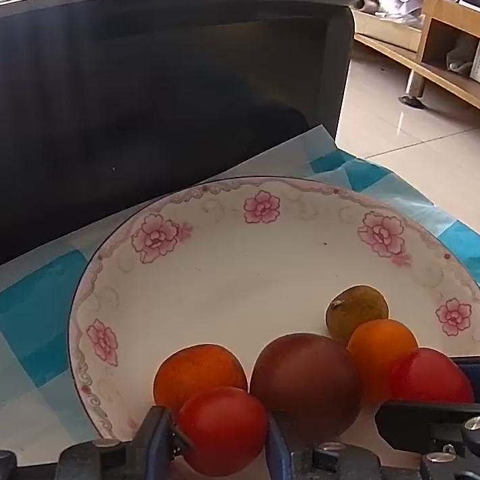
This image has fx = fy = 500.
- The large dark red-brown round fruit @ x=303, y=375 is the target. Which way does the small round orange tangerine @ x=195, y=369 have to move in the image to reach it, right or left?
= right
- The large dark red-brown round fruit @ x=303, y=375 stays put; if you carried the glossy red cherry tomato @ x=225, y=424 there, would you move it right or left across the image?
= right
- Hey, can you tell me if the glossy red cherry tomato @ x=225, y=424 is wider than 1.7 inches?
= No.
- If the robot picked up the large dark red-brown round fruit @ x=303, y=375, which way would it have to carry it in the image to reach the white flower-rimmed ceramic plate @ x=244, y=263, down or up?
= up
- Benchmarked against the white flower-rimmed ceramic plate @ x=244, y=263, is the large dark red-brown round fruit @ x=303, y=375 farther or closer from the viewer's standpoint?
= closer
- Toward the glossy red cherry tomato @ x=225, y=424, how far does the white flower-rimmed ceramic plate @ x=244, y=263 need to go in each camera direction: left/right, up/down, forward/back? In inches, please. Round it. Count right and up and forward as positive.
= [+0, -2, -4]
